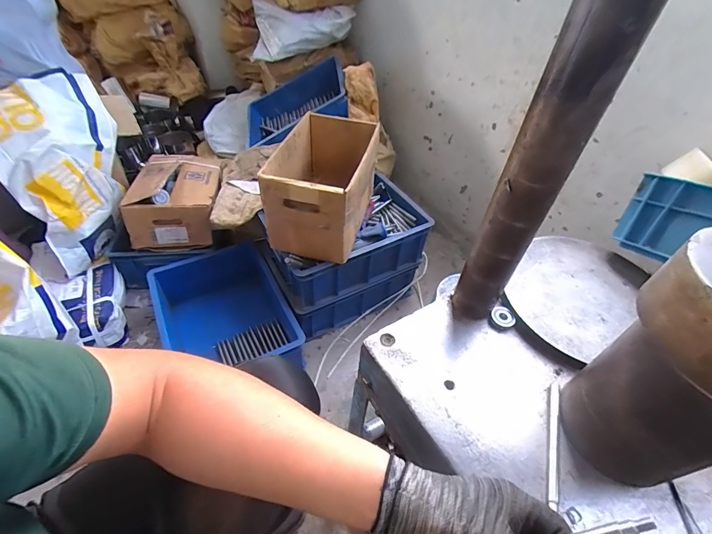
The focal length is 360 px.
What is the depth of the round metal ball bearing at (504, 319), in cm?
54.0
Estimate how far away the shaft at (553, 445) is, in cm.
42.8
